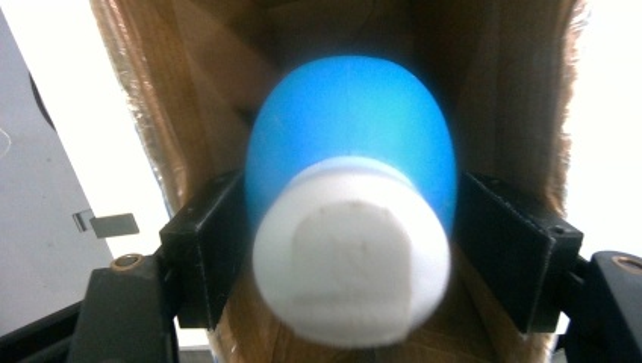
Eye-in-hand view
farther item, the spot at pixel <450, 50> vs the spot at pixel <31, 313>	The spot at pixel <31, 313>
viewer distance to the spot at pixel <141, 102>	7.6 centimeters
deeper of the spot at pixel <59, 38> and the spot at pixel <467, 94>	The spot at pixel <59, 38>
